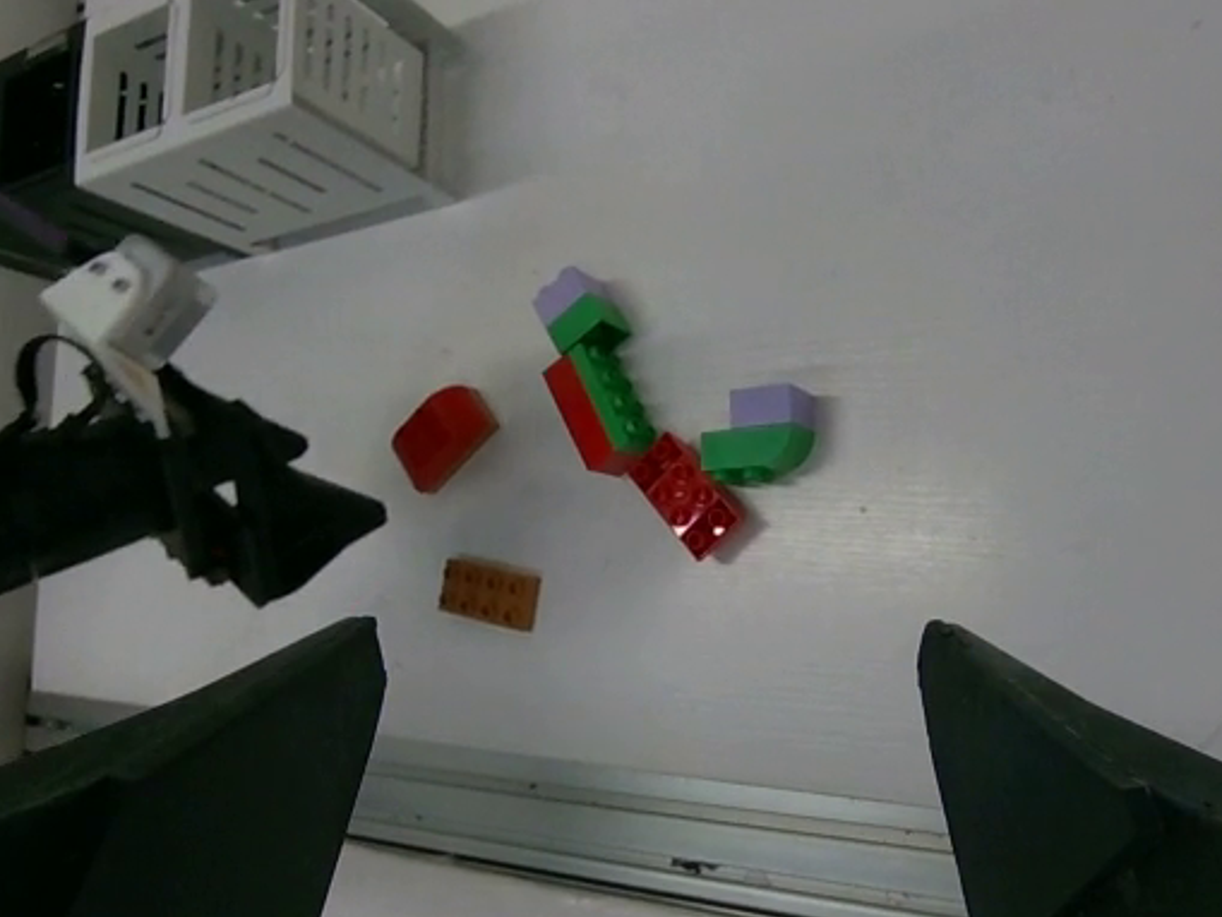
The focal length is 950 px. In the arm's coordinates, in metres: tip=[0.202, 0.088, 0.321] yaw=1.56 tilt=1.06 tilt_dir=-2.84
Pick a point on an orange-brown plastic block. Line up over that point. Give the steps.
Orange-brown plastic block: at (495, 594)
Going straight down, the gripper lands at: (1006, 630)
Error right in the picture ≈ -0.281 m
Error up in the picture ≈ 0.020 m
Picture right, in the arm's axes = (cos(yaw), sin(yaw)) = (cos(1.56), sin(1.56)) = (0.011, 1.000)
Picture up, in the arm's axes = (-sin(yaw), cos(yaw)) = (-1.000, 0.011)
Move = error right * picture right + error up * picture up = -0.281 * (0.011, 1.000) + 0.020 * (-1.000, 0.011) = (-0.023, -0.281) m
Target = tip + move = (0.202, 0.088) + (-0.023, -0.281) = (0.179, -0.193) m
Length of the move = sqrt((-0.023)^2 + (-0.281)^2) = 0.282 m
Lined up before moving (within 0.02 m)? 0.282 >= 0.02, so no
